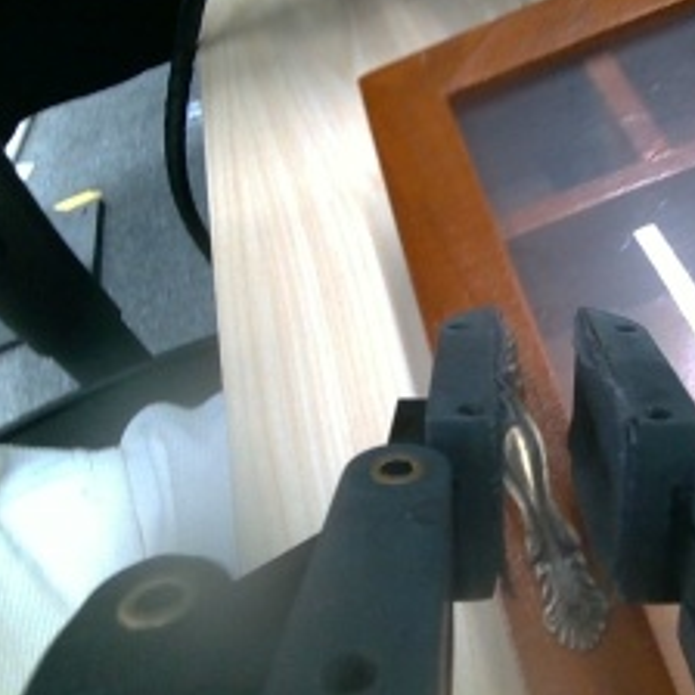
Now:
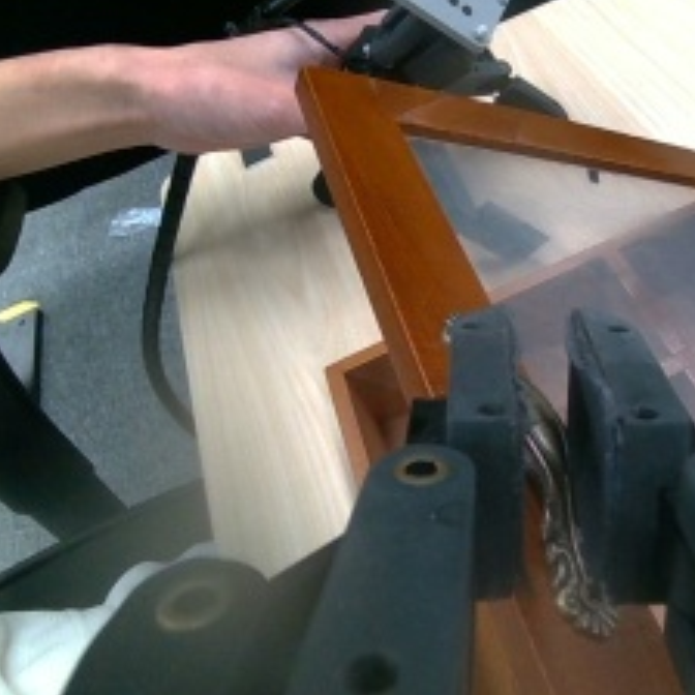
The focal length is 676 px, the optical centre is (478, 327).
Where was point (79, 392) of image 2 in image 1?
[137, 282]
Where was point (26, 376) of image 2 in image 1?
[87, 261]
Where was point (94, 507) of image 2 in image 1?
[121, 354]
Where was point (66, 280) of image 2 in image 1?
[128, 171]
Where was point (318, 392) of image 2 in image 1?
[363, 179]
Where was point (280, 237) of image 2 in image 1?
[328, 14]
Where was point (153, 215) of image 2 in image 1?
hidden
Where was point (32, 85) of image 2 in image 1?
out of view
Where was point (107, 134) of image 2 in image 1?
out of view
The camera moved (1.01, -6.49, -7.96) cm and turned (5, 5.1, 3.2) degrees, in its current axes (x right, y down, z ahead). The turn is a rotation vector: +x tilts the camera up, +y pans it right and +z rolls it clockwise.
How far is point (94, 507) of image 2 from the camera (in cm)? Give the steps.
In image 1: (121, 354)
Lens distortion: small
Without the rotation = (121, 354) rotated by (-5, -5.1, -3.2) degrees = (40, 440)
Shift in y = 440 − 507 = -67 px
Pixels from centre = 440 − 327 = 113 px
Depth = (focal length × move down − pixels from centre × move ahead) ÷ shift = (676 × (-6.49) − 113 × (-7.96)) ÷ (-67) = (-4387.24 − (-899.48)) ÷ (-67) = -3487.76 ÷ (-67) = 52.1 cm
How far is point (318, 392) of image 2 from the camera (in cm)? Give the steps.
In image 1: (363, 179)
Lens distortion: small
Without the rotation = (363, 179) rotated by (-5, -5.1, -3.2) degrees = (296, 246)
Shift in y = 246 − 392 = -146 px
Pixels from centre = 246 − 327 = -81 px
Depth = (focal length × move down − pixels from centre × move ahead) ÷ shift = (676 × (-6.49) − (-81) × (-7.96)) ÷ (-146) = (-4387.24 − 644.76) ÷ (-146) = -5032 ÷ (-146) = 34.5 cm
